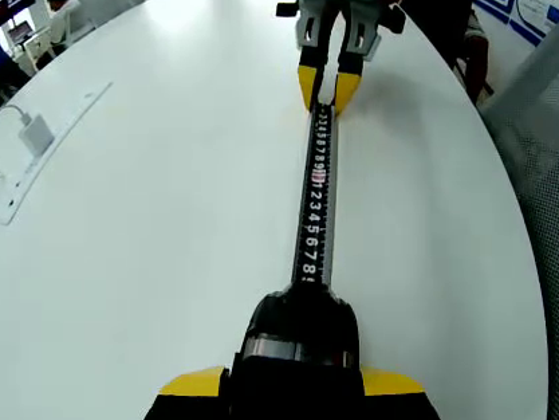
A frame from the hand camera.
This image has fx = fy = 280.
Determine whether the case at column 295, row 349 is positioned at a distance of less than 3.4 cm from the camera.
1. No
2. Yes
1
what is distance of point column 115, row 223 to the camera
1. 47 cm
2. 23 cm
2
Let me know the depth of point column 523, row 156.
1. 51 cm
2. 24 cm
2
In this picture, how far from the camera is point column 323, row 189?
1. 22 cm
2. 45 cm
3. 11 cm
1
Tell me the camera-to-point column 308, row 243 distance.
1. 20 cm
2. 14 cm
1
